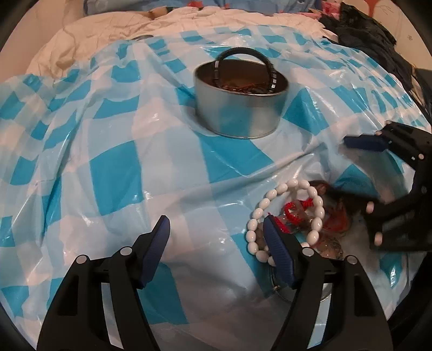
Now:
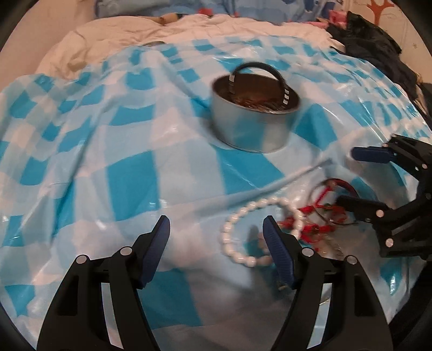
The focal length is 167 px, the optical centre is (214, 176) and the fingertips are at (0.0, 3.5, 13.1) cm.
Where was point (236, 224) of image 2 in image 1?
[223, 215]
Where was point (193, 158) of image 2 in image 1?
[175, 146]
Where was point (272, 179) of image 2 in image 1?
[260, 166]
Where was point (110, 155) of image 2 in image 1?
[94, 148]
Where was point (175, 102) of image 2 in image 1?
[160, 92]
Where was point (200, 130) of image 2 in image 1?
[184, 117]
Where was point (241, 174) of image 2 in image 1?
[226, 161]
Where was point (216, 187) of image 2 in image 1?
[200, 175]
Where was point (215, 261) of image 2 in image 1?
[202, 254]
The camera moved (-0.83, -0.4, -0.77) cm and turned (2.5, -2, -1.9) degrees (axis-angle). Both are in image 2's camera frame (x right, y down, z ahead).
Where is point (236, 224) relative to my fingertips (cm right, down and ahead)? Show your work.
Match in image 1: (223, 215)
Lens distortion: small
Corrected for the turn = (223, 215) rotated by (-2.5, 2, 1.9) degrees = (228, 223)
Parallax in x = 228 − 236 = -8 px, too small to triangulate
Depth ≈ 13.3 cm
Right of the camera ≈ 1.8 cm
Down from the camera ≈ 4.0 cm
From the fingertips = (right, down, depth) − fingertips = (1.8, 4.0, 13.3) − (0.0, 3.5, 13.1) = (1.8, 0.5, 0.2) cm
Between the fingers? yes
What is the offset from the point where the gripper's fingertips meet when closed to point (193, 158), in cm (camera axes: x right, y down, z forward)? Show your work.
Match in image 1: (175, 146)
Lens distortion: small
Corrected for the turn = (175, 146) rotated by (-2.5, 2, 1.9) degrees = (182, 153)
Parallax in x = 182 − 193 = -11 px
Pixels from centre = 182 − 214 = -32 px
Depth = (focal length × move right − pixels from centre × move ahead) ÷ parallax = (167 × (-0.83) − (-32) × (-0.77)) ÷ (-11) = (-138.61 − 24.64) ÷ (-11) = -163.25 ÷ (-11) = 14.8 cm
Right of the camera = (x − centre x) × depth ÷ focal length = (193 − 214) × 14.8 ÷ 167 = -1.9 cm
Down from the camera = (y − centre y) × depth ÷ focal length = (158 − 176) × 14.8 ÷ 167 = -1.6 cm
From the fingertips = (right, down, depth) − fingertips = (-1.9, -1.6, 14.8) − (0.0, 3.5, 13.1) = (-1.9, -5.1, 1.7) cm
Between the fingers? no
